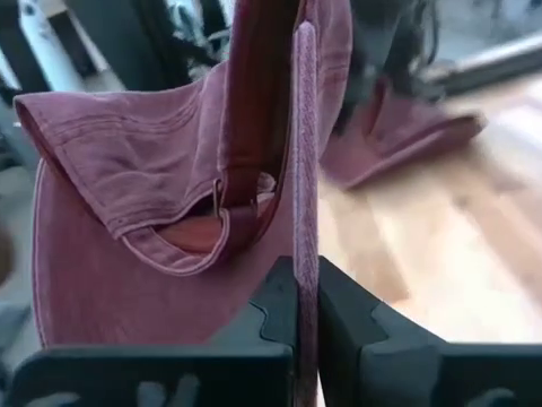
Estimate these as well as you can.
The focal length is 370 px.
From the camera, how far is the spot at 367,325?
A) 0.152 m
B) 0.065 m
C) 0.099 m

B)

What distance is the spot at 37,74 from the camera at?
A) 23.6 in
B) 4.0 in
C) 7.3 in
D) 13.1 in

A)

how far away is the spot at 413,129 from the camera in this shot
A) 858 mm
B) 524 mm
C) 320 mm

B)

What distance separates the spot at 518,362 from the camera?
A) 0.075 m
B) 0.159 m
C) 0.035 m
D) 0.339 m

C)

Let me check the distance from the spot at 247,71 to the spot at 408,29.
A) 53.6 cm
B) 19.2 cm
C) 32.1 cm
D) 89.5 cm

A)

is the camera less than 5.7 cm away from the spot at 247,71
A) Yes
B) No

B)

